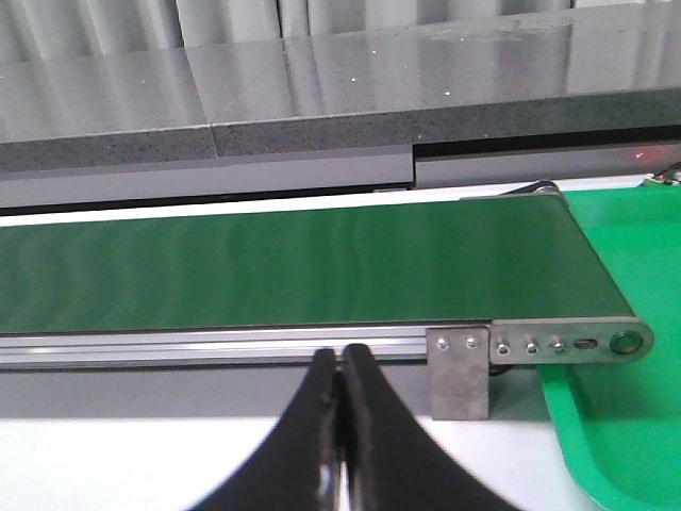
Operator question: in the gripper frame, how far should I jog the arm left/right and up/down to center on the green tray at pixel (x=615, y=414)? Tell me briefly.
Shift 0.155 m right and 0.127 m down.
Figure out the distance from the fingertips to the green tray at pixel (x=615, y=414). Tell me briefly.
0.252 m, roughly.
